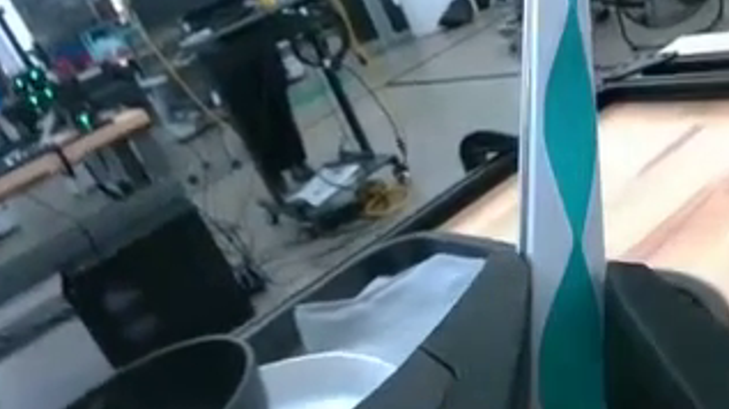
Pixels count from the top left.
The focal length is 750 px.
The spot at pixel x=8, y=375 lies at roughly three hundred fifty-four centimetres from the camera.
Along the camera's viewing axis, the spot at pixel x=663, y=313 is eight centimetres out.
The spot at pixel x=718, y=295 lies at roughly thirty-six centimetres from the camera.
